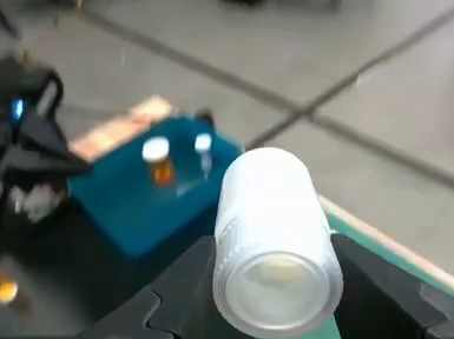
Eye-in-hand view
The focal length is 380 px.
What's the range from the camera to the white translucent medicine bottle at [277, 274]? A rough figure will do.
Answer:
I'd say 9 cm.
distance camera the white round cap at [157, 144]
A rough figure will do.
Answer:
70 cm.
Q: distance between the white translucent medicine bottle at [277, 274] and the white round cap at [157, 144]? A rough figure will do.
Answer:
It's about 64 cm.
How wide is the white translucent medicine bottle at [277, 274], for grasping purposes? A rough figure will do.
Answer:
The white translucent medicine bottle at [277, 274]: about 3 cm.
